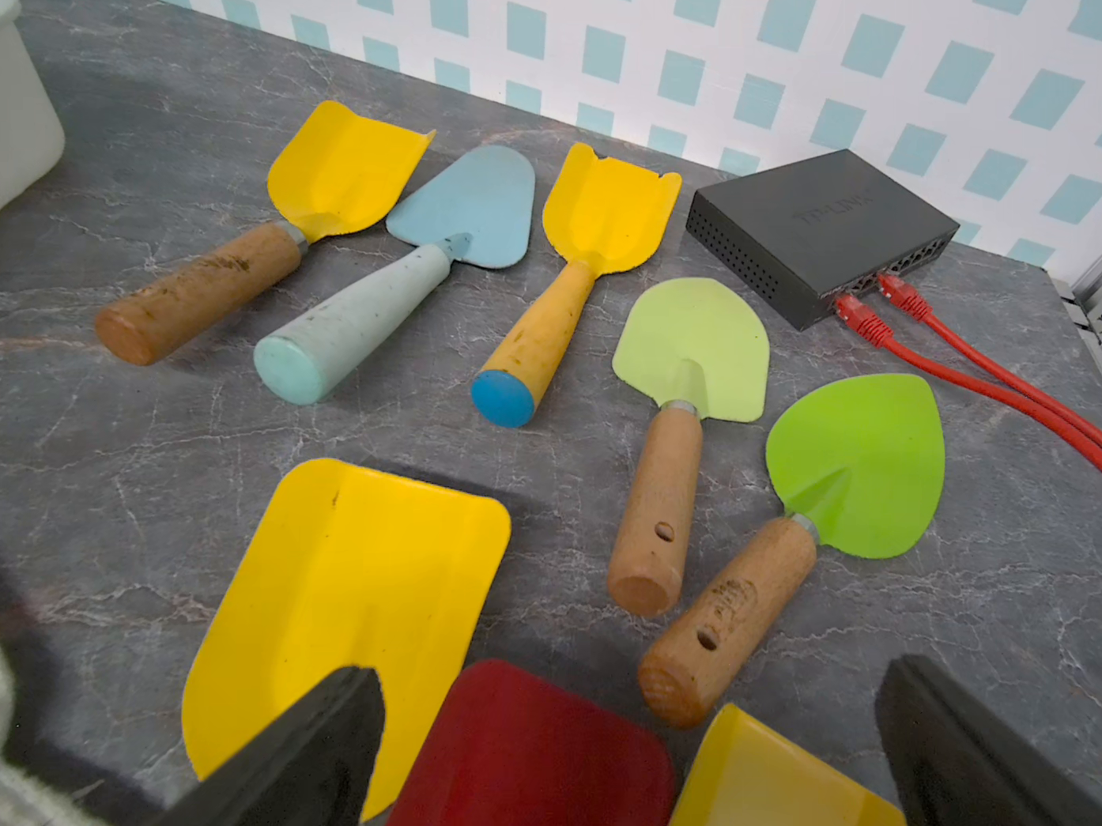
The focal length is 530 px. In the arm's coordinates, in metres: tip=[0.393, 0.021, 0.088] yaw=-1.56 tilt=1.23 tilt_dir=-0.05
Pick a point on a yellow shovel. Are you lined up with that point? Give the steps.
Yellow shovel: pixel (337, 175)
Spot straight below the gripper: (587, 782)
Gap right in the picture: about -0.157 m
Gap up in the picture: about 0.259 m
Picture right, in the arm's axes = (cos(yaw), sin(yaw)) = (cos(-1.56), sin(-1.56)) = (0.011, -1.000)
Picture up, in the arm's axes = (-sin(yaw), cos(yaw)) = (1.000, 0.011)
Move = gap right * picture right + gap up * picture up = -0.157 * (0.011, -1.000) + 0.259 * (1.000, 0.011) = (0.257, 0.160) m
Target = tip + move = (0.393, 0.021) + (0.257, 0.160) = (0.650, 0.181) m
Distance to move = sqrt(0.257^2 + 0.160^2) = 0.303 m
Lined up (within 0.02 m)? 0.303 >= 0.02, so no
